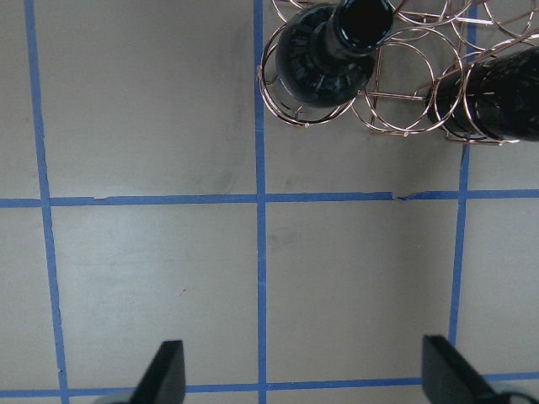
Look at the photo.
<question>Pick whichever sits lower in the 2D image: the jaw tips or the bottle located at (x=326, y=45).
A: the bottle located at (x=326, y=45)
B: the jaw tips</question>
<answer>B</answer>
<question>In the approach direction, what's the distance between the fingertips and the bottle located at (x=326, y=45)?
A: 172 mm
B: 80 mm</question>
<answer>B</answer>
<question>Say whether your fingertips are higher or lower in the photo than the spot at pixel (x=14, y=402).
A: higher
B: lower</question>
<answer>A</answer>
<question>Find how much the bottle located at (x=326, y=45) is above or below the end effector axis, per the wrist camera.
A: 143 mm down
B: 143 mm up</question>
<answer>B</answer>
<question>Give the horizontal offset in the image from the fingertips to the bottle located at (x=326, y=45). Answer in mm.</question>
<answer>20 mm right</answer>
